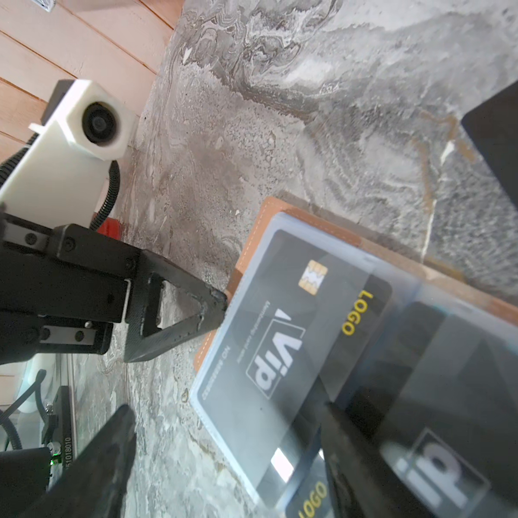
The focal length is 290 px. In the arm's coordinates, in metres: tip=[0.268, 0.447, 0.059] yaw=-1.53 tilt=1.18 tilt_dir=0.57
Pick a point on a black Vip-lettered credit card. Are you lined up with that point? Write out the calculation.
Black Vip-lettered credit card: at (279, 340)
Where the gripper would land if lowered straight down: (274, 417)
Gap right in the picture ≈ 0.005 m
Gap up in the picture ≈ 0.026 m
Picture right, in the arm's axes = (cos(yaw), sin(yaw)) = (cos(-1.53), sin(-1.53)) = (0.041, -0.999)
Picture up, in the arm's axes = (-sin(yaw), cos(yaw)) = (0.999, 0.041)
Move = gap right * picture right + gap up * picture up = 0.005 * (0.041, -0.999) + 0.026 * (0.999, 0.041) = (0.026, -0.004) m
Goal = tip + move = (0.268, 0.447) + (0.026, -0.004) = (0.294, 0.443) m
Length of the move = sqrt(0.026^2 + (-0.004)^2) = 0.026 m
Lined up (within 0.02 m)? 0.026 >= 0.02, so no
